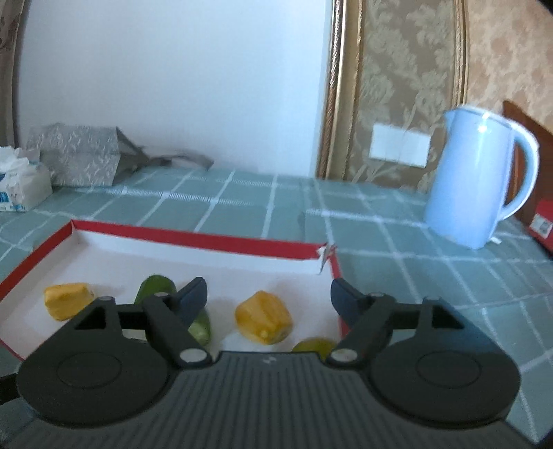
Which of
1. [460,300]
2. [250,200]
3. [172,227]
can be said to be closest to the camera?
[460,300]

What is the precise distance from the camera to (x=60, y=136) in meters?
0.39

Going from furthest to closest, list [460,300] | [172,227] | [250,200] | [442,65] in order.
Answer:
[442,65], [250,200], [172,227], [460,300]

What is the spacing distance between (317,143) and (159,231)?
1.530ft

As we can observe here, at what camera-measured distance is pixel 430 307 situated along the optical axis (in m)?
0.07

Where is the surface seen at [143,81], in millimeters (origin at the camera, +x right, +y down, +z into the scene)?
(-368, -405, 618)

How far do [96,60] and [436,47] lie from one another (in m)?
1.01

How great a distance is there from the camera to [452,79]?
48.7cm

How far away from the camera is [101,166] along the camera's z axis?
0.42 meters

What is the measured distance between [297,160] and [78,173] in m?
0.56

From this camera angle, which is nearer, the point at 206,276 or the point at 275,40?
the point at 206,276

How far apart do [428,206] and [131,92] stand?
0.82 meters

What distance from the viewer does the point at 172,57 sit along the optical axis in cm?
58.8

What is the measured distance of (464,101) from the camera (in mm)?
502

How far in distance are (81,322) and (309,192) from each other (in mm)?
455

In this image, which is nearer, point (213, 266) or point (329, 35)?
point (213, 266)

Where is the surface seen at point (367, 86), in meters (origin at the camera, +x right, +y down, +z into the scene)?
(0.237, -0.317, 0.528)

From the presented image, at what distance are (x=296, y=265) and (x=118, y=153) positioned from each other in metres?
0.40

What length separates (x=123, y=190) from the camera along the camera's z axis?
0.42 m

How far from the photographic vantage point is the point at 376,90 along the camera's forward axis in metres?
0.53

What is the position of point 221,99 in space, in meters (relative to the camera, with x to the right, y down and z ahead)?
(-0.128, -0.324, 0.642)

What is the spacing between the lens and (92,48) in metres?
0.56
